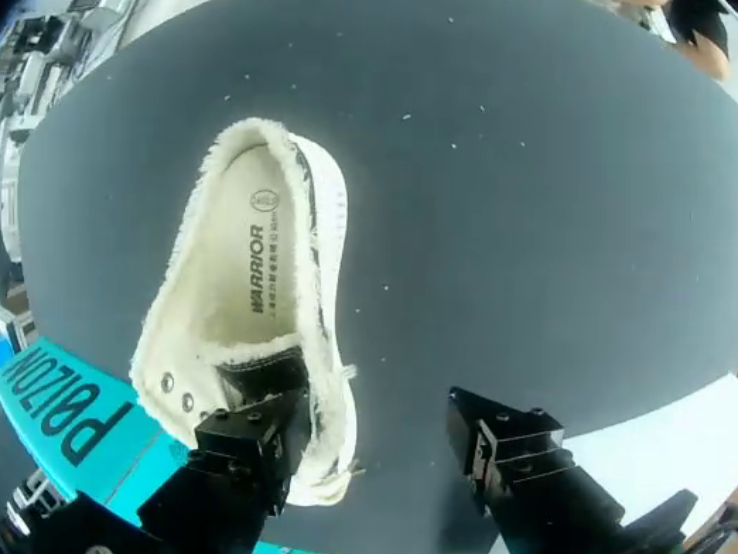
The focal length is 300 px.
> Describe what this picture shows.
A black two-fingered gripper is positioned over a dark surface, with its left finger at the front of a cream, fleece-lined shoe and a teal item with black lettering nearby.
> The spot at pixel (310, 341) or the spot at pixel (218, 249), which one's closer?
spot at pixel (310, 341)
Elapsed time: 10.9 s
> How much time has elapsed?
10.9 seconds
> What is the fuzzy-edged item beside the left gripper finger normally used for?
Wearing on a foot
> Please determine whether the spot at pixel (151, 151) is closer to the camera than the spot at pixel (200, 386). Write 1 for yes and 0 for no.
0
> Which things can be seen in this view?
A fleece-lined shoe, two black gripper fingers, a dark grey surface, a teal item with black lettering, a white item at the lower right, and part of a person at the upper right.
